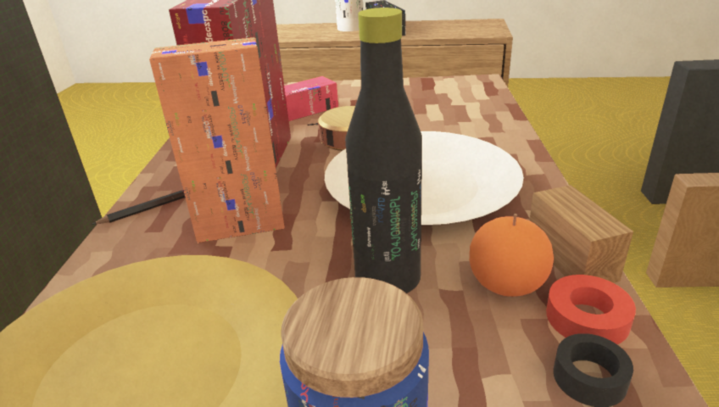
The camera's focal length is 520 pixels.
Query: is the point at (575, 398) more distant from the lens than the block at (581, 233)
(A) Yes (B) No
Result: B
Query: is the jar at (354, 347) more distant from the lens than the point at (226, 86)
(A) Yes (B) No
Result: B
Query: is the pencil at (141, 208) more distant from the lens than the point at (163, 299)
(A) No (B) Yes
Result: B
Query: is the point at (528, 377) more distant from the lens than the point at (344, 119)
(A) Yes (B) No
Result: B
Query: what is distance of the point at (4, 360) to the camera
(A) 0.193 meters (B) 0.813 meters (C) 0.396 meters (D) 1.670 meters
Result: C
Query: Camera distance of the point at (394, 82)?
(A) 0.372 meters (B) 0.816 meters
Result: A
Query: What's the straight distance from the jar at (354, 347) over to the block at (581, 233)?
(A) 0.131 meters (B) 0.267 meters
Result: B
